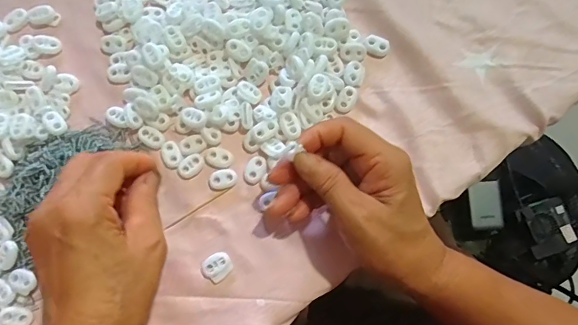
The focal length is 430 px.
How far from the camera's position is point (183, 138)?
35.0cm

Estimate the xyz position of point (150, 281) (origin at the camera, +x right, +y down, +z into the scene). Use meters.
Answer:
(-0.082, 0.070, 0.253)

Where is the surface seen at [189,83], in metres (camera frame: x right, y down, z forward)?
(-0.082, -0.065, 0.350)

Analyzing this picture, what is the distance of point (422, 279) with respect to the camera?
0.921 feet

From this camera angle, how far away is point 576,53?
0.364 m

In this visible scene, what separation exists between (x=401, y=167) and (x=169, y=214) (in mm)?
183

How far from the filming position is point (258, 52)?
1.165ft

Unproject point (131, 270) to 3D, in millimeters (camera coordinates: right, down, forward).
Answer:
(-90, 62, 245)

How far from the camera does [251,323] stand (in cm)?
32.1

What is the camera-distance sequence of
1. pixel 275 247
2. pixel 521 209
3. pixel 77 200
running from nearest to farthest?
pixel 77 200, pixel 275 247, pixel 521 209

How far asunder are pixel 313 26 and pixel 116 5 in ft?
0.553

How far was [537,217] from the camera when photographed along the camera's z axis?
626 millimetres

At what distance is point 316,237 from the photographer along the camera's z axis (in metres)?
0.339

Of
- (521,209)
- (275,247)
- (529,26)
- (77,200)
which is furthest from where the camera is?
(521,209)

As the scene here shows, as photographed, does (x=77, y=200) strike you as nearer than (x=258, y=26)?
Yes

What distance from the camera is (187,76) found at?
348 mm

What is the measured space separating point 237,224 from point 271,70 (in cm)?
13.1

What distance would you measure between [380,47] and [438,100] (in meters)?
0.066

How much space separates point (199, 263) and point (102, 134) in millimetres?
134

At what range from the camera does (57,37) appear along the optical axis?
0.370m

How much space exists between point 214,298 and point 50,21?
0.907 ft

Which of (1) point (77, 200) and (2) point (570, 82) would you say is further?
(2) point (570, 82)
